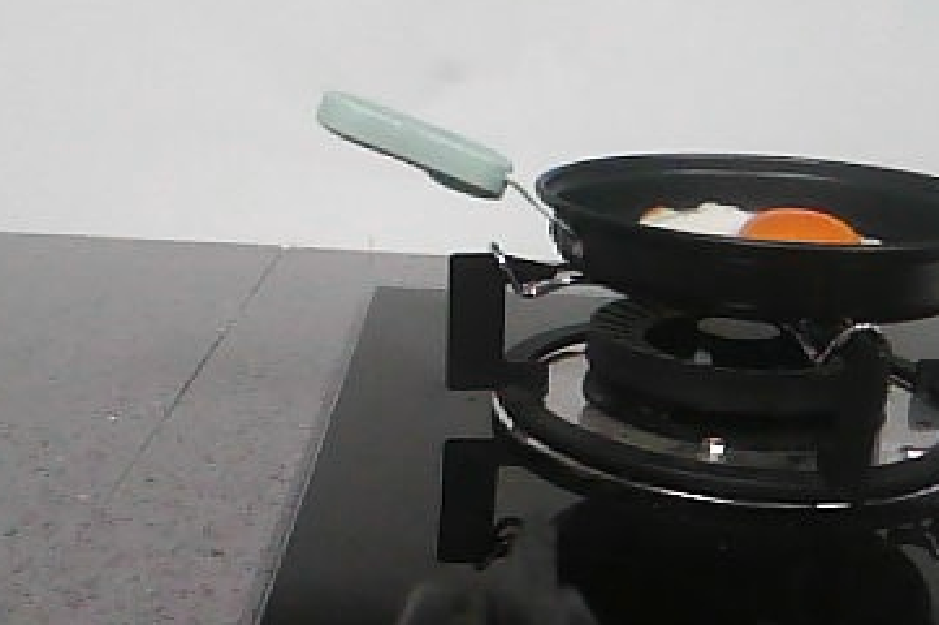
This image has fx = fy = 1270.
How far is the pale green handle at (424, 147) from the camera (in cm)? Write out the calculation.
True span ~ 6.5 cm
Opposite edges: (321, 99), (510, 187)
Apparent span = sqrt((510 - 321)**2 + (187 - 99)**2) = 208 px
Depth = focal length * true span / apparent span = 1270 * 6.5 / 208 = 39.7 cm
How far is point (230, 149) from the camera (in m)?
0.716
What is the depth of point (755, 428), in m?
0.418
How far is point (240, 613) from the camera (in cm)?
33.3
